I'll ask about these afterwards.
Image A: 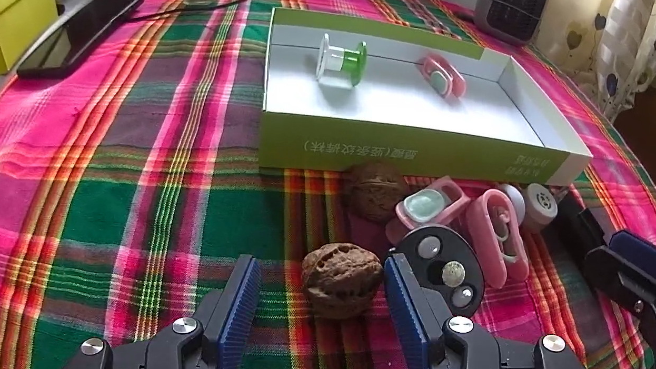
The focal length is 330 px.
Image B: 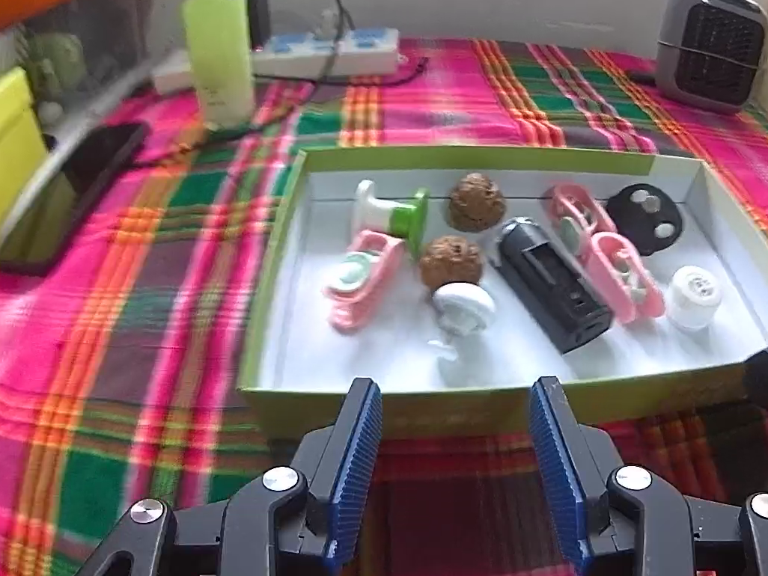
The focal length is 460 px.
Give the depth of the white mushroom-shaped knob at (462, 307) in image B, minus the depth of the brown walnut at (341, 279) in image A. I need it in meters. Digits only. 0.072
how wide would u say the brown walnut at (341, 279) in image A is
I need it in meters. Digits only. 0.029
